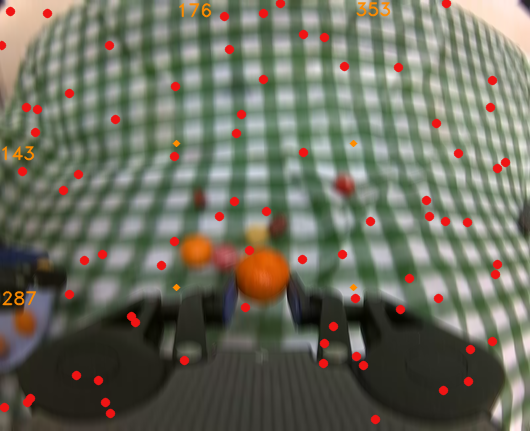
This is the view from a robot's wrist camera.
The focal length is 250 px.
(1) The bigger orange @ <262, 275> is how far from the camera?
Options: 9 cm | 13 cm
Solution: 13 cm
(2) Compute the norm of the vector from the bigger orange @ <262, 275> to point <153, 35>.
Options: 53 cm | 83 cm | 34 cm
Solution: 53 cm
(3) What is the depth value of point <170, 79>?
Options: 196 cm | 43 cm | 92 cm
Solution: 43 cm
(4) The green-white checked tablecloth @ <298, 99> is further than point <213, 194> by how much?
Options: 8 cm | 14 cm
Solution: 8 cm
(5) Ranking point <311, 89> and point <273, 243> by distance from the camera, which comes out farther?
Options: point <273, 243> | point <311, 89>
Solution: point <311, 89>
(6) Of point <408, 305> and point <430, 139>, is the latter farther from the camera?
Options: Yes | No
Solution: Yes
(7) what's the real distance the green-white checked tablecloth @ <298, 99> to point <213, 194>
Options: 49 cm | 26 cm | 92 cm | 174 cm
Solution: 26 cm
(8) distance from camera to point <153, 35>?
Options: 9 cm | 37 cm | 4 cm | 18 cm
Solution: 37 cm
